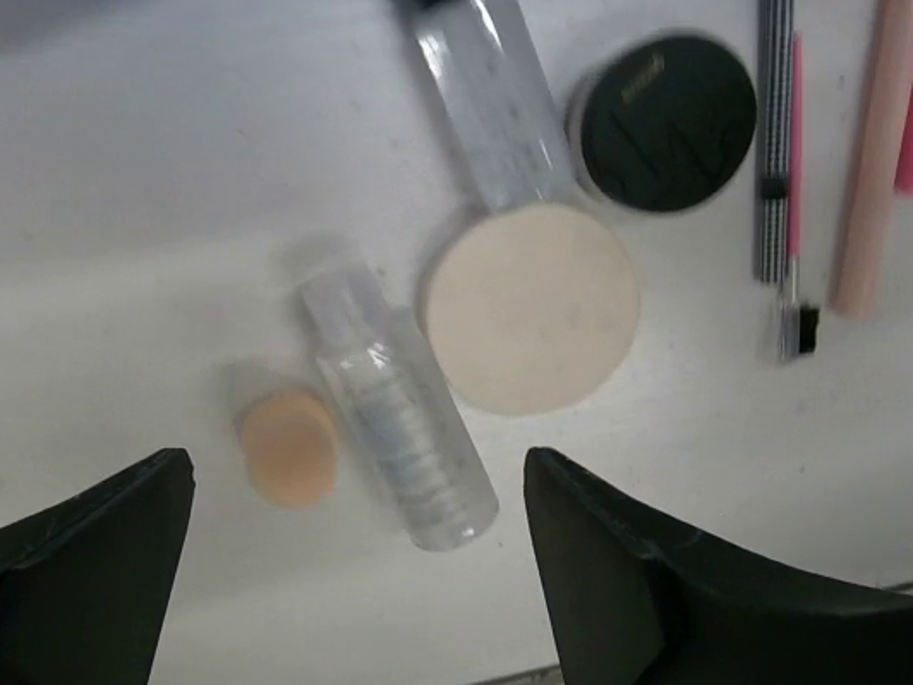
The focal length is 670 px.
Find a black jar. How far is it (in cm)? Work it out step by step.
Location: (661, 98)
Opposite edges: (661, 35), (661, 212)
Size in pixels = 212 - 35 = 177 px
Physical size ≈ 6.0 cm
Depth = focal length × physical size / size in pixels = 670 × 6.0 / 177 = 22.7 cm
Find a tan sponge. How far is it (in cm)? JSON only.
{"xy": [287, 450], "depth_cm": 24.7}
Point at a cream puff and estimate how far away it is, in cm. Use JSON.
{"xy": [531, 309], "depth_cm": 27.7}
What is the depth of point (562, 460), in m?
0.128
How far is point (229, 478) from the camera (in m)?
0.292
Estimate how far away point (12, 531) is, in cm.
9.5
